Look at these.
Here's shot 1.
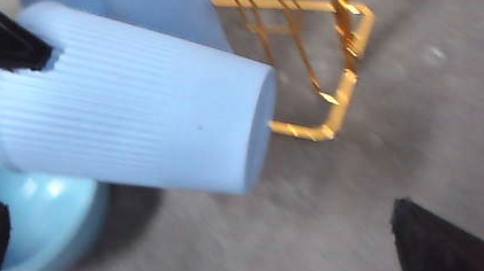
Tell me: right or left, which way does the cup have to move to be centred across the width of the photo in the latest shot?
right

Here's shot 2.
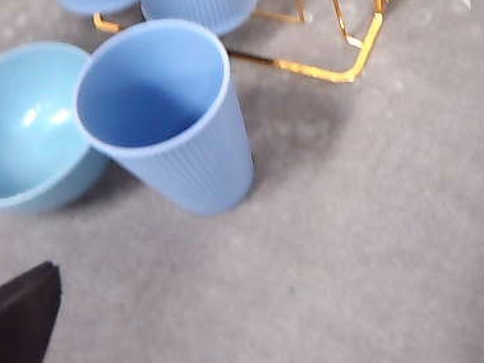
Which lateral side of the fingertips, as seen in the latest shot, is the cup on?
left

